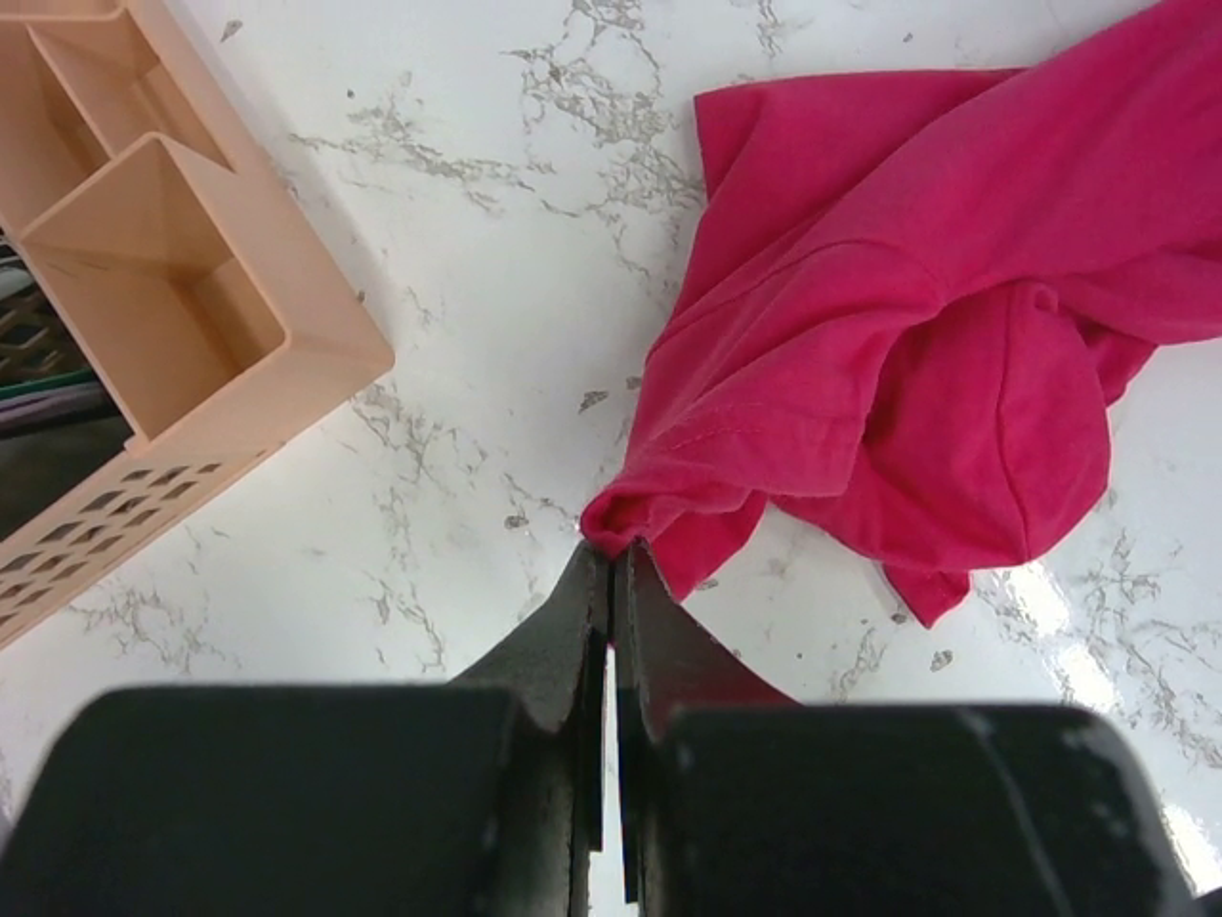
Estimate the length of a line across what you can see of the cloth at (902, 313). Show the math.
Physical span ≈ 20.6 cm
Endpoints: (902, 73), (902, 595)
Apparent span = 595 - 73 = 522 px
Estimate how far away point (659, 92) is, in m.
0.312
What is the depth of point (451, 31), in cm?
31.8
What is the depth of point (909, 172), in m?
0.226
